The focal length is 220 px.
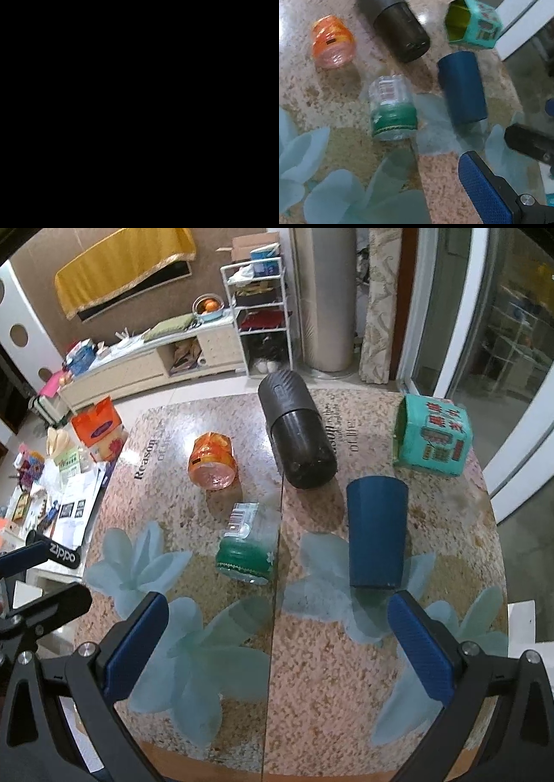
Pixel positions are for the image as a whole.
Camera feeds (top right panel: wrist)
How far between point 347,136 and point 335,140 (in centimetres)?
1.7

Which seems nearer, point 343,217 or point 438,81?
point 343,217

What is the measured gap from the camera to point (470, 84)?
0.326 m

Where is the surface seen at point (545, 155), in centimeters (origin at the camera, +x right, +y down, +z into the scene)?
(7.7, 2.6, 11.0)

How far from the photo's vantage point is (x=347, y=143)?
0.270m

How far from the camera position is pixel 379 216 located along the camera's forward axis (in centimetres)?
25.7

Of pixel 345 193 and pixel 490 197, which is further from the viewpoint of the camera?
pixel 345 193

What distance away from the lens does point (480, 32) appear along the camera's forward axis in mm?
376

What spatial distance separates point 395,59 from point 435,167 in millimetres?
183

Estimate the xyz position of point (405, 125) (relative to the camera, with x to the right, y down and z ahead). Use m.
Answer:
(-0.013, 0.016, 0.260)

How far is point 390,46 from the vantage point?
1.084 ft

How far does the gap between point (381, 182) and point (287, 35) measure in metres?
0.260

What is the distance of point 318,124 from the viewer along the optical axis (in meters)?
0.260

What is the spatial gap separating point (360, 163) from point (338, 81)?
11.9 centimetres

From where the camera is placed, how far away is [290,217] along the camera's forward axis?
0.677ft

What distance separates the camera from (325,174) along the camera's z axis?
0.802 feet

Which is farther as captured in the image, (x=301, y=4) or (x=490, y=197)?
(x=301, y=4)

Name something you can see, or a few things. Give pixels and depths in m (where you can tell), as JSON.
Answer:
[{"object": "table", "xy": [291, 25], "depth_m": 0.285}, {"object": "green-capped clear jar", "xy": [393, 108]}, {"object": "dark cylinder", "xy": [389, 15], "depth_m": 0.304}, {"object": "blue cup", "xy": [463, 89], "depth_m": 0.325}]
